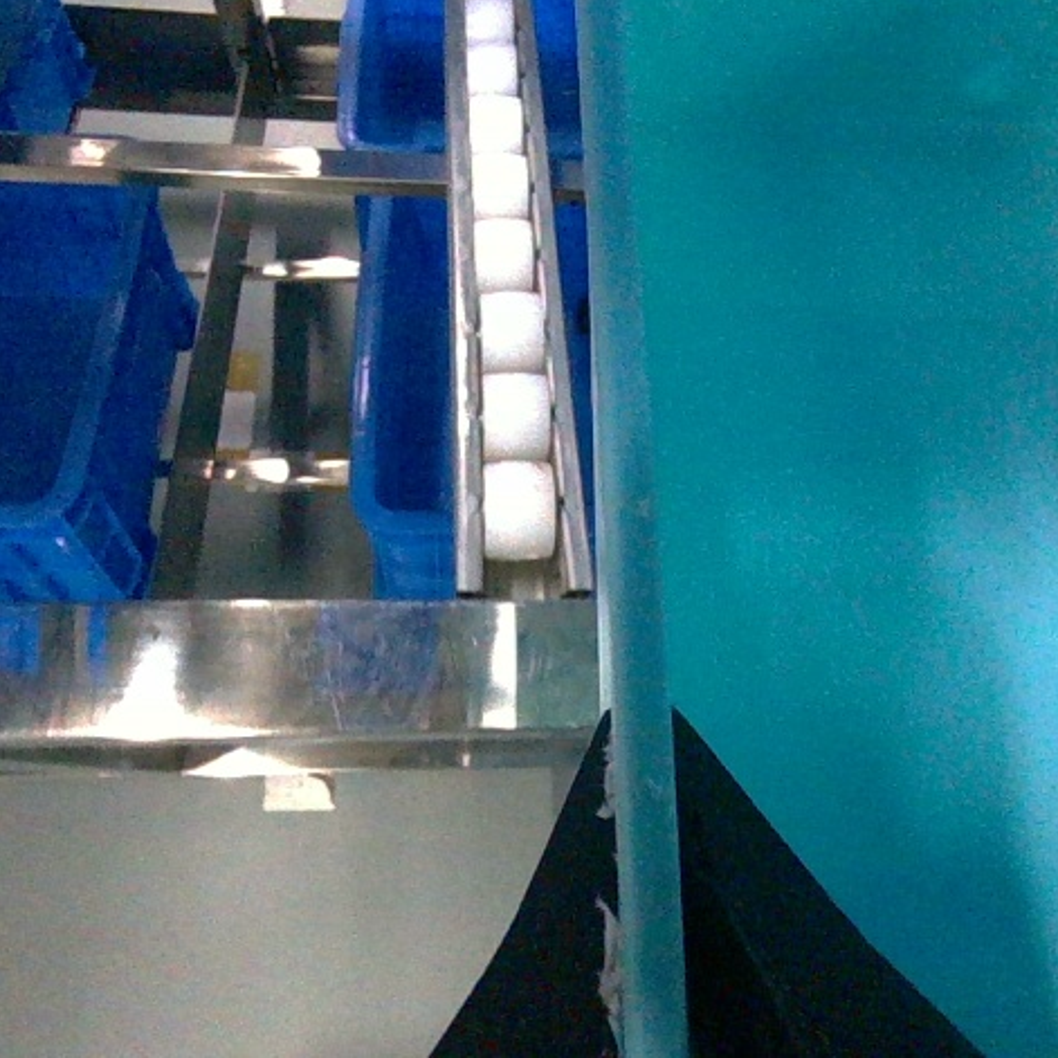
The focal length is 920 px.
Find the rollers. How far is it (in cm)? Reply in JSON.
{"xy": [511, 317], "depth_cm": 33.3}
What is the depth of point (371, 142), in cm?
70.1
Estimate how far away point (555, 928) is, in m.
0.067
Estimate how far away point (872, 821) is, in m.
0.158
